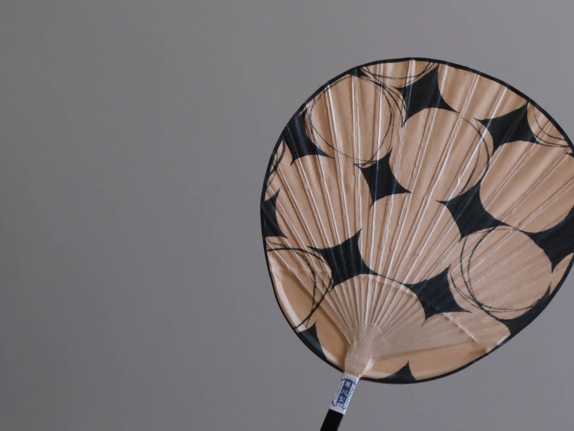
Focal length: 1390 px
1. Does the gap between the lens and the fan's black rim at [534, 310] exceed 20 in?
yes
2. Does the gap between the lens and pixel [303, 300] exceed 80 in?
no
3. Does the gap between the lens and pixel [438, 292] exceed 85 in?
no
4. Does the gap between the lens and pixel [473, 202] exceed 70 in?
no
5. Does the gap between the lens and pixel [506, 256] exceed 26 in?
yes
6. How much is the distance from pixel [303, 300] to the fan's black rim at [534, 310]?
15.1 cm
